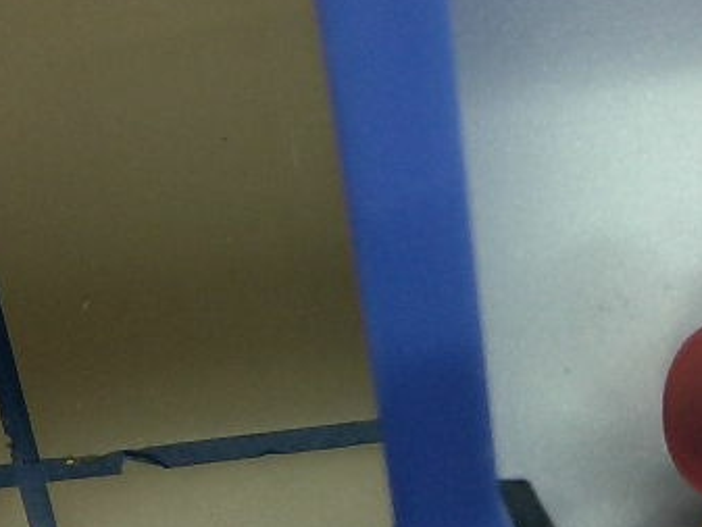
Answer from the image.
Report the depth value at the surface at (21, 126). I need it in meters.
Approx. 0.327 meters
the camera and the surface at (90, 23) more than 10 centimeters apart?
Yes
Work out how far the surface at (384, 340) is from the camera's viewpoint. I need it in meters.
Approx. 0.103 meters
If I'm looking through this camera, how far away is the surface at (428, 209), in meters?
Approx. 0.098 meters
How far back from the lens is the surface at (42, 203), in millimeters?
Approx. 337 millimeters
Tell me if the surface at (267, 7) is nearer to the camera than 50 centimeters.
Yes
